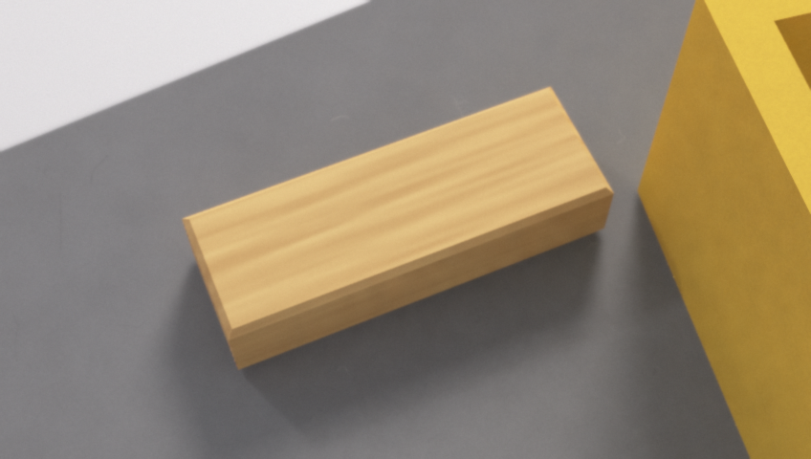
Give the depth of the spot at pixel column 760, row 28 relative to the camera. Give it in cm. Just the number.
23.2
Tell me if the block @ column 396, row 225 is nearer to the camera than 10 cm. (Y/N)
N
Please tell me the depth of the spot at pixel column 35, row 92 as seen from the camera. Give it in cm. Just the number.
107.9
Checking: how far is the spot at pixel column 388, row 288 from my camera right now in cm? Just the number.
27.4
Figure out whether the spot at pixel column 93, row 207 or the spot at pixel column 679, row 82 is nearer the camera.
spot at pixel column 679, row 82
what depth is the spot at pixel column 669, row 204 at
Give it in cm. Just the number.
28.1
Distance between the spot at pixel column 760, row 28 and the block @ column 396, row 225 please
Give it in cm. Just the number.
9.0
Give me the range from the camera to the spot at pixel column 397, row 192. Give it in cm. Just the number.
27.9
